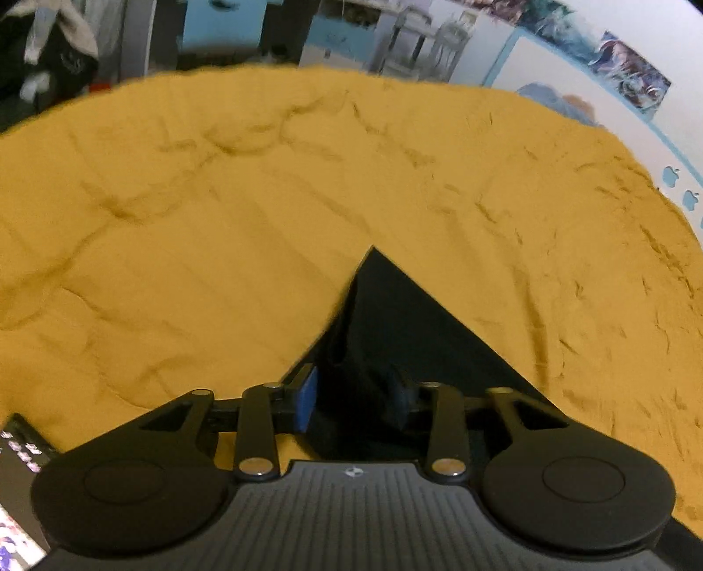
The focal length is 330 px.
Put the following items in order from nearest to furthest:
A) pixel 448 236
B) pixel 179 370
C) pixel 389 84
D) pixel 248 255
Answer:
pixel 179 370, pixel 248 255, pixel 448 236, pixel 389 84

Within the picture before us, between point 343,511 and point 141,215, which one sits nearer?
point 343,511

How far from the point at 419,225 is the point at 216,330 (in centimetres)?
18.9

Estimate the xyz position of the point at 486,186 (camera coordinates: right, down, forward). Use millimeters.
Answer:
(176, -136, 387)

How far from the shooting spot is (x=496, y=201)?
0.374m

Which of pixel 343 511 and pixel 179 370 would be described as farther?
pixel 179 370

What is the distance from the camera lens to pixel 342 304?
0.203 meters

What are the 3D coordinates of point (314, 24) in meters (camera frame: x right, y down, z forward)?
(-0.221, -1.494, 1.368)

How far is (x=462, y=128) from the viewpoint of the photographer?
0.463 meters

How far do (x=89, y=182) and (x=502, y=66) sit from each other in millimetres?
1825

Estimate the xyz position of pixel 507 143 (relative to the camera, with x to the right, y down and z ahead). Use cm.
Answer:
(30.4, -28.8, 54.3)

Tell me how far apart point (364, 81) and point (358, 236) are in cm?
29.7

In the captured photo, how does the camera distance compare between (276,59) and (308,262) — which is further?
(276,59)

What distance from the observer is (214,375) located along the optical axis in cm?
15.4

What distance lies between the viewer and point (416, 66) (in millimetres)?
1382

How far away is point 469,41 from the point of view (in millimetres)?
1309

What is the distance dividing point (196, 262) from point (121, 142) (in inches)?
5.14

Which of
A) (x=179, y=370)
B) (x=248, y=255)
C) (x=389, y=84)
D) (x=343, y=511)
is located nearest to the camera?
(x=343, y=511)

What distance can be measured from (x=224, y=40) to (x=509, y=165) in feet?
4.580

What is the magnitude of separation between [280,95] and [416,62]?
148.7 cm

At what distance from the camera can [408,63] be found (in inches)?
53.16

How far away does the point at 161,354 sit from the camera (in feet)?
0.488

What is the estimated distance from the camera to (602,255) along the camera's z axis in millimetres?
449
